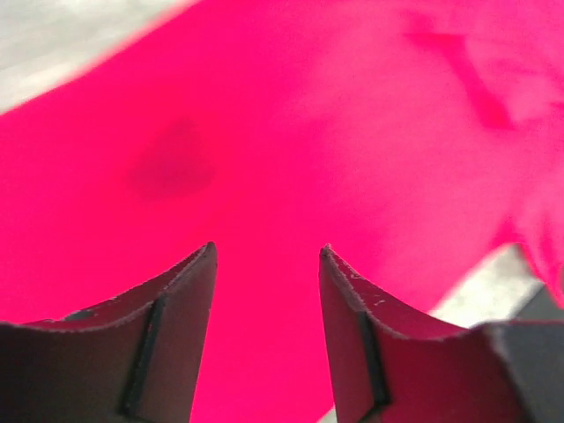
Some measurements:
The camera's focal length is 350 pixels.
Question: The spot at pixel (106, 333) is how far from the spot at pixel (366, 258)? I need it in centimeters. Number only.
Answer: 27.8

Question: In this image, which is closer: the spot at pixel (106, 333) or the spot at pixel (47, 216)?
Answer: spot at pixel (106, 333)

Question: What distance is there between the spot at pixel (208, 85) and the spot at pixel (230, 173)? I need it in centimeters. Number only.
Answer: 6.1

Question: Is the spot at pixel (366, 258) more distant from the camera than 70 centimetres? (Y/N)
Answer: N

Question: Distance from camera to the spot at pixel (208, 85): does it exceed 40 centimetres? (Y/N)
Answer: N

